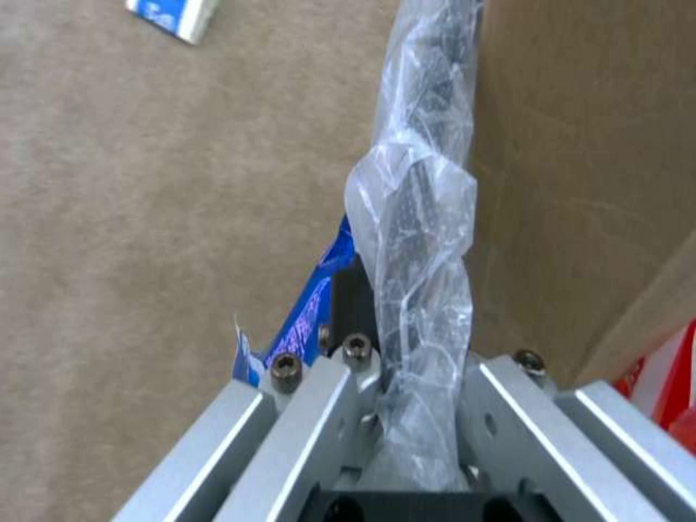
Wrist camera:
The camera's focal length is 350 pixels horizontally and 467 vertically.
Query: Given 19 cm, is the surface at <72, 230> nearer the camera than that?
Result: no
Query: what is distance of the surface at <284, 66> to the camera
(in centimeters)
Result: 54.5
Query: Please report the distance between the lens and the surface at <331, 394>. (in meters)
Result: 0.079
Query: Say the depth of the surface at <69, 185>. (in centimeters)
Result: 43.7
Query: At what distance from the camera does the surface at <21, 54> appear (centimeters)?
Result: 49.2
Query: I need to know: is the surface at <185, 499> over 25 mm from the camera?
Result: yes
